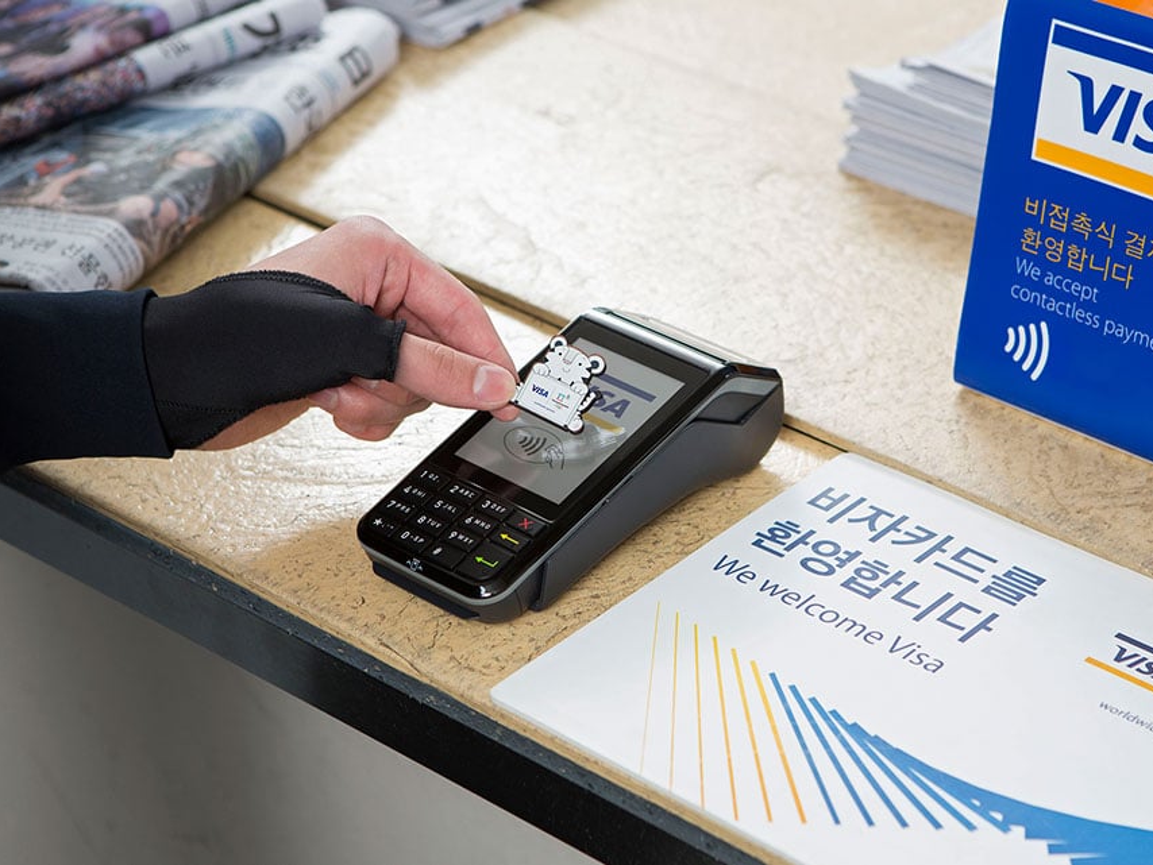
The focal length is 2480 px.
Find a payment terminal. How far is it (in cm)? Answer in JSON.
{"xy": [571, 466], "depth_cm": 103.4}
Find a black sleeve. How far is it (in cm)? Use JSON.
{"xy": [258, 348], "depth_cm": 102.5}
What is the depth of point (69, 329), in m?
1.05
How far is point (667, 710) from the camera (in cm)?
96.4
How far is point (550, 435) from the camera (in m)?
1.05
